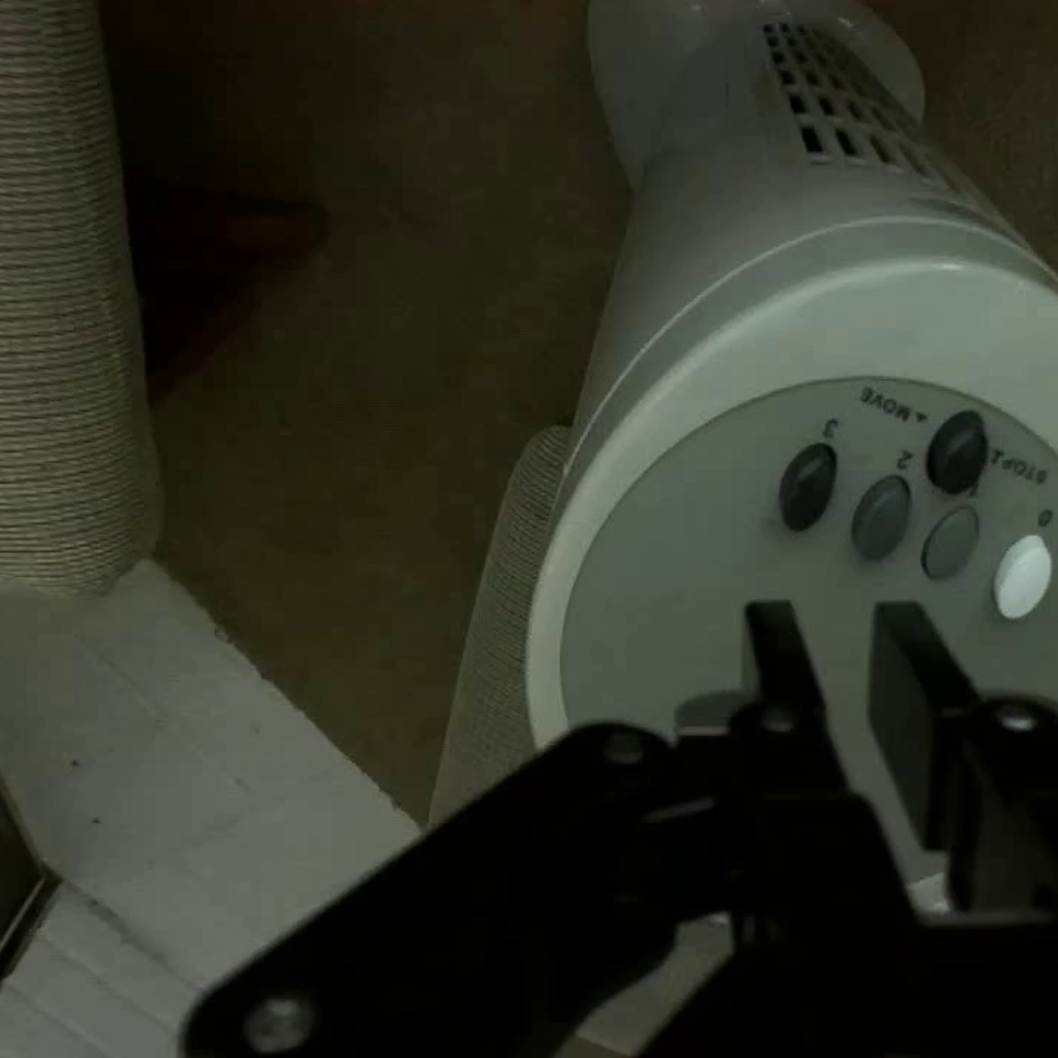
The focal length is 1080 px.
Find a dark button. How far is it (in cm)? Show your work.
Location: (810, 487)
Edges: (798, 529), (815, 444)
Size in pixels = √((815 - 798)² + (529 - 444)²) = 87 px
Actual size ≈ 1.8 cm
Distance = focal length × actual size / size in pixels = 1080 × 1.8 / 87 = 22.3 cm
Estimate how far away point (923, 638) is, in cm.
15.3
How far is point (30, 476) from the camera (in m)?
0.523
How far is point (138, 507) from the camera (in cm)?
57.8
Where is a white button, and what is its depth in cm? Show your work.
Location: (1021, 578)
Edges: (1004, 616), (1042, 538)
Size in pixels = √((1042 - 1004)² + (616 - 538)²) = 87 px
Actual size ≈ 1.9 cm
Distance = focal length × actual size / size in pixels = 1080 × 1.9 / 87 = 23.6 cm
